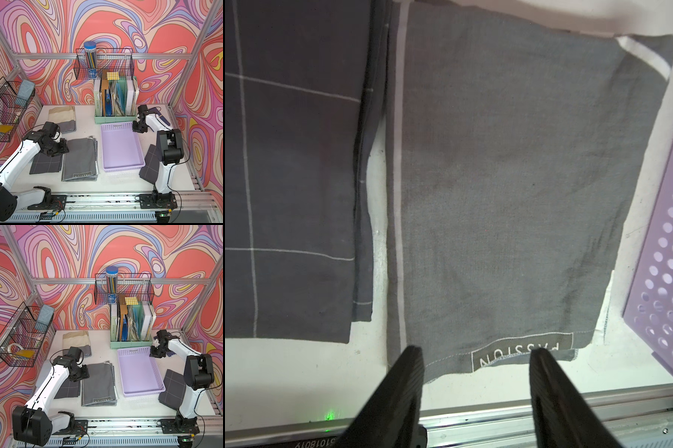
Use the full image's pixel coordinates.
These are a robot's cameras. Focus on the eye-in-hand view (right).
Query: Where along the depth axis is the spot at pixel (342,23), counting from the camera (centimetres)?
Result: 14.4 cm
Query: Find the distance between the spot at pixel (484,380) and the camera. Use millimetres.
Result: 271 mm
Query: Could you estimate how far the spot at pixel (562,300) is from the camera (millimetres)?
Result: 224 mm
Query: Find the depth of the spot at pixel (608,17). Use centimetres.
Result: 17.0 cm
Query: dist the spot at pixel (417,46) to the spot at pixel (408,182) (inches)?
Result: 3.1 in
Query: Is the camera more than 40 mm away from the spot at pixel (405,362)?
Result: Yes
